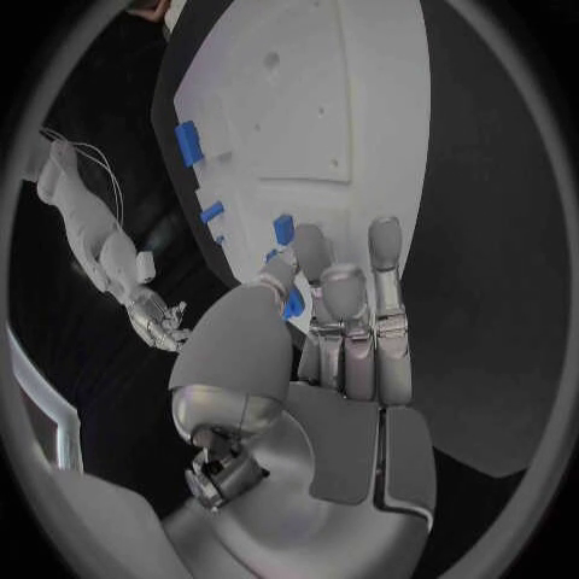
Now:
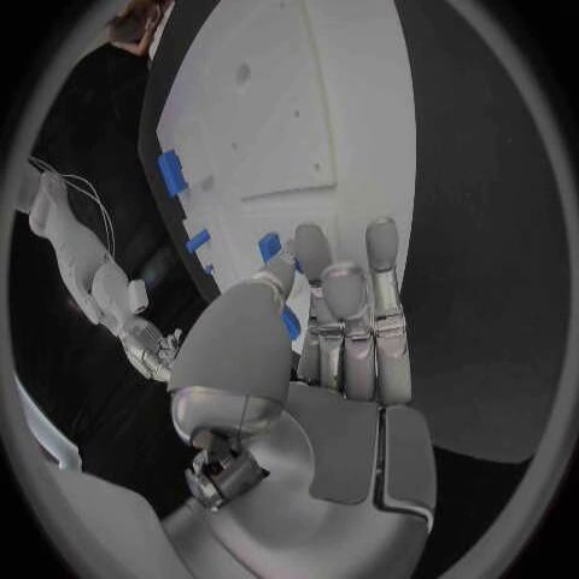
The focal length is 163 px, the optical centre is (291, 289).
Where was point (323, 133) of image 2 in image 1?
[344, 133]
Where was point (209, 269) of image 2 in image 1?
[219, 240]
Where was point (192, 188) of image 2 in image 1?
[209, 160]
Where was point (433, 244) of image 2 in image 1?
[434, 251]
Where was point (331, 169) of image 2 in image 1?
[348, 167]
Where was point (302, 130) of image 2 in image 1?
[324, 127]
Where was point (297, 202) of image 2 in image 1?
[313, 190]
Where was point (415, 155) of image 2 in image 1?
[426, 168]
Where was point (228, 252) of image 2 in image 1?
[241, 226]
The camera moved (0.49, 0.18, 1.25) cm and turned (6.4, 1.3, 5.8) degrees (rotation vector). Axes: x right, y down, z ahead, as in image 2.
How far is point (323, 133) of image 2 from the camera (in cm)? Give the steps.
Match in image 1: (344, 133)
Lens distortion: too large to triangulate
Estimated depth ≈ 7.8 cm
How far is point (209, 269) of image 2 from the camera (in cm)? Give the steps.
Match in image 1: (219, 240)
Lens distortion: too large to triangulate
Estimated depth ≈ 28.1 cm
